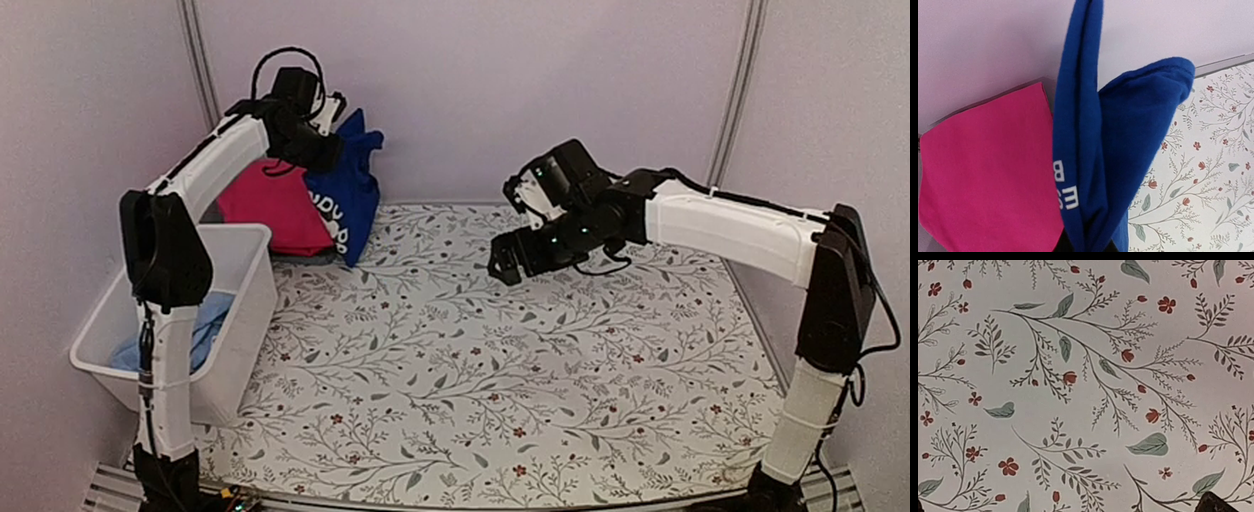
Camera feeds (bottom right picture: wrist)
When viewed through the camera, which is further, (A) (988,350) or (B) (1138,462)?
(A) (988,350)

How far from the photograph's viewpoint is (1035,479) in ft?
0.848

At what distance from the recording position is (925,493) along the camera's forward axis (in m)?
0.261

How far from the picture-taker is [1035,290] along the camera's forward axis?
28.5 centimetres

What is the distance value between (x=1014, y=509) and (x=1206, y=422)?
0.589 ft

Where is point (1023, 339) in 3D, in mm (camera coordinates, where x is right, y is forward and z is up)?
(-56, 278, 41)

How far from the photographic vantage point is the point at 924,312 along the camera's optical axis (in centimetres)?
29.0

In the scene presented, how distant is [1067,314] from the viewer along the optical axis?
27.9 centimetres

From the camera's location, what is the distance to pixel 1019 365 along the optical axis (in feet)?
0.900

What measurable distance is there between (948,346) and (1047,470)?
15.0 cm

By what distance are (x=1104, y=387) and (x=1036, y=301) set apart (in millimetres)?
101

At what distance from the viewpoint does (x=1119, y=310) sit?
0.276 m

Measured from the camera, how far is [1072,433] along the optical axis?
10.33 inches

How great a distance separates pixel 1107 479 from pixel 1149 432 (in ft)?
0.170

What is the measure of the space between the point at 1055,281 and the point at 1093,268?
0.125 ft

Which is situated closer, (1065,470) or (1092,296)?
(1065,470)

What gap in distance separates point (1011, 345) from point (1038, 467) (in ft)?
0.363

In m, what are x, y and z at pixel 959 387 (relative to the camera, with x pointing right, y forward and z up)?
(-0.116, 0.275, -0.002)

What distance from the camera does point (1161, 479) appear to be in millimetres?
252

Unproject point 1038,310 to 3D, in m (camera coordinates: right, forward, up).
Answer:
(-0.043, 0.281, 0.069)

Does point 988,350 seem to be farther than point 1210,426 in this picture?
Yes
